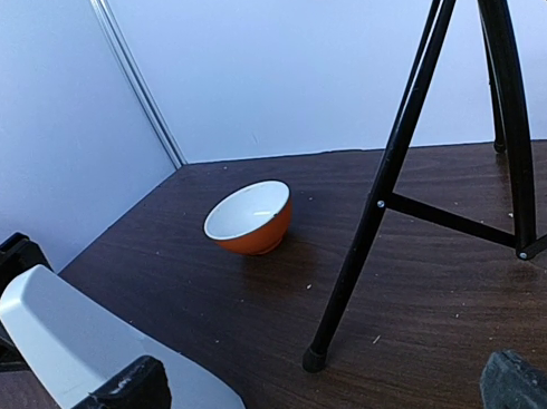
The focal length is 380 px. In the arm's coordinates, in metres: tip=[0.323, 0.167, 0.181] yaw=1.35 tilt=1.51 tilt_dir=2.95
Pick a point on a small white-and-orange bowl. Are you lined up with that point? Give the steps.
Small white-and-orange bowl: at (241, 217)
Going straight down, the gripper lands: below the image
Error right in the image: about -0.166 m
Error up in the image: about 0.366 m
Image right, in the arm's axes = (cos(yaw), sin(yaw)) = (cos(1.35), sin(1.35)) = (0.219, 0.976)
Image up, in the arm's axes = (-sin(yaw), cos(yaw)) = (-0.976, 0.219)
Move = error right * image right + error up * image up = -0.166 * (0.219, 0.976) + 0.366 * (-0.976, 0.219) = (-0.394, -0.082) m
New position = tip + move = (0.323, 0.167) + (-0.394, -0.082) = (-0.071, 0.085) m
Length of the move = sqrt((-0.394)^2 + (-0.082)^2) = 0.402 m
Lined up (within 0.02 m)? 0.402 >= 0.02, so no
